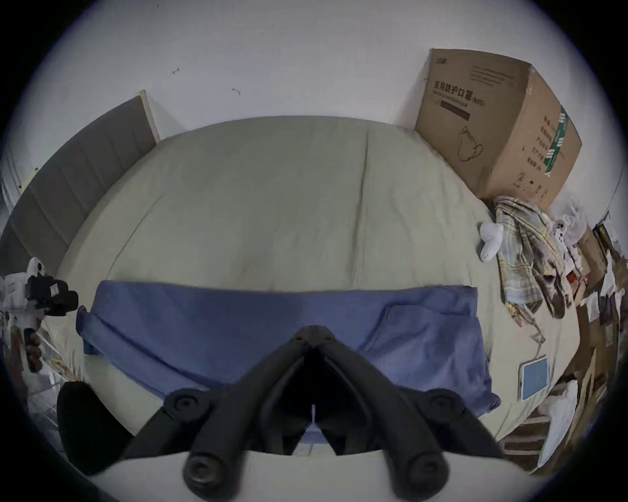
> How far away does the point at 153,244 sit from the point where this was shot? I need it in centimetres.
27.6 cm
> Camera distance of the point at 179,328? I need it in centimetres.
19.1 cm
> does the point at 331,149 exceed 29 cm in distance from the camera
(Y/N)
Y
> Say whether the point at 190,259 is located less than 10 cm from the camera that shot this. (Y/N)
N
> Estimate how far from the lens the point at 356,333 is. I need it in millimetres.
202 mm
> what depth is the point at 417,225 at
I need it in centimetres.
31.5 cm
